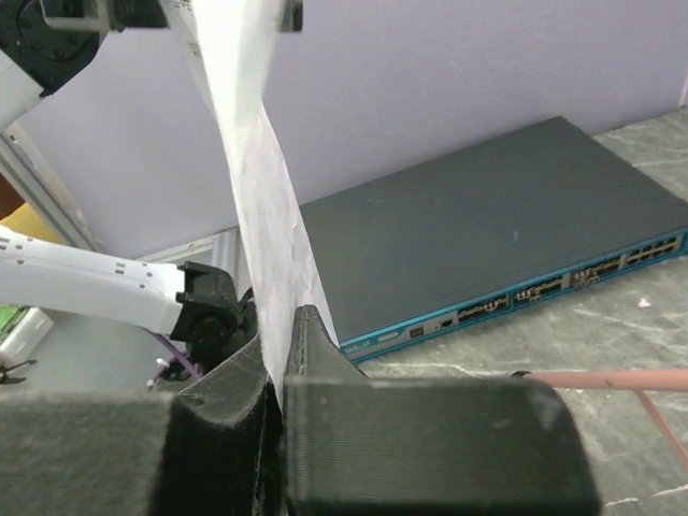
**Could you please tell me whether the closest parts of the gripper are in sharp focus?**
No, they look somewhat blurry.

**From the camera's point of view, which is nearer: point (571, 157) or the point at (497, 247)?**
point at (497, 247)

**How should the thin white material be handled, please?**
Gently, without pulling hard enough to tear it.

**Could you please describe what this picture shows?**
A gripper holds a thin white strip of material in front of a dark, flat network-switch-like device on a grey marbled surface, with a white and black robot arm at the left.

